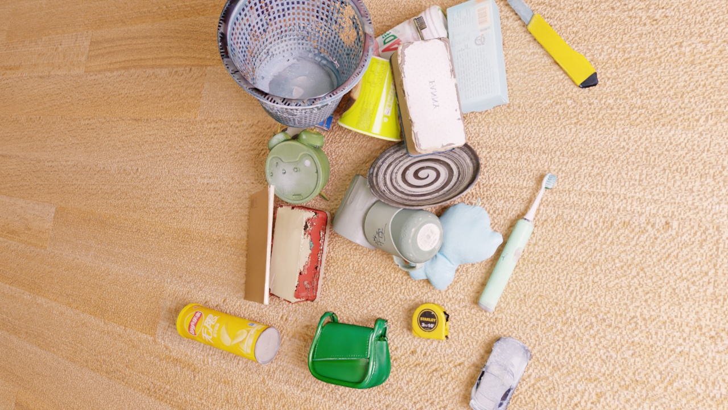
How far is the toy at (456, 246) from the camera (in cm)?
81.5
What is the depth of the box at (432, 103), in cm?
79.8
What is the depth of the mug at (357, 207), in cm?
89.7
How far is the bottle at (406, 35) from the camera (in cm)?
91.0
